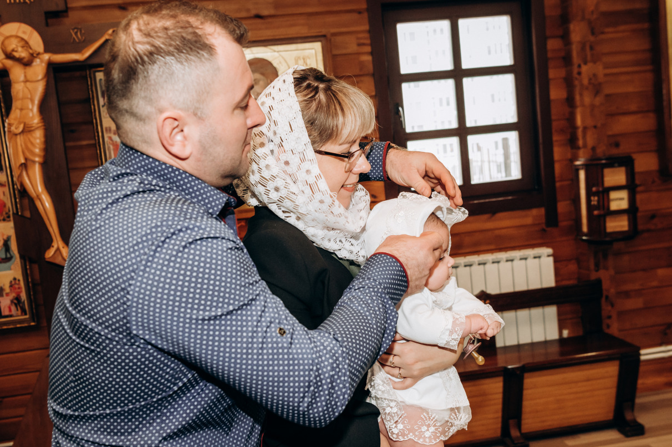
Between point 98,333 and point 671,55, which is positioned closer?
point 98,333

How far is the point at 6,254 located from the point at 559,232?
3.55 m

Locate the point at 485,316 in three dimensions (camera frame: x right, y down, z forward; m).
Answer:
(0.40, 0.25, 1.61)

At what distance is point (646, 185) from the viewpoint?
4.16m

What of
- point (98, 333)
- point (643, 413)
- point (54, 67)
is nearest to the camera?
point (98, 333)

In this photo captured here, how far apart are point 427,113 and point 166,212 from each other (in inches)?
131

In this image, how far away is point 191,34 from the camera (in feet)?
3.20

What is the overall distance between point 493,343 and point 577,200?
3.61ft

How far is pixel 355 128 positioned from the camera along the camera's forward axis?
4.46 ft

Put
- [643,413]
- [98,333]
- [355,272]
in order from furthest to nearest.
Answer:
[643,413] > [355,272] > [98,333]

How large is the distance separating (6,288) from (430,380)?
3.06 metres

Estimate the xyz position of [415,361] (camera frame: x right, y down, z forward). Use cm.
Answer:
(19, 33, 143)

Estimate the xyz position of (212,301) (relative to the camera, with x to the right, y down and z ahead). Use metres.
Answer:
(-0.18, 0.11, 0.85)

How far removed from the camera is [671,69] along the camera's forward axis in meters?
4.01

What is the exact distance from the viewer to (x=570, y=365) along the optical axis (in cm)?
349

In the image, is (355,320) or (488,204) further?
(488,204)

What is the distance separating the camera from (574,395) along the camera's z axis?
139 inches

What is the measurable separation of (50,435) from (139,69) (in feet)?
9.42

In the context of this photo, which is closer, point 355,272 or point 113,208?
point 113,208

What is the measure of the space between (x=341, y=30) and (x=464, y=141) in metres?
1.08

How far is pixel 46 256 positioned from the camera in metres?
3.19

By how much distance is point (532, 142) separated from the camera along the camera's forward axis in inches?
163

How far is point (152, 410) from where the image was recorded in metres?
0.97
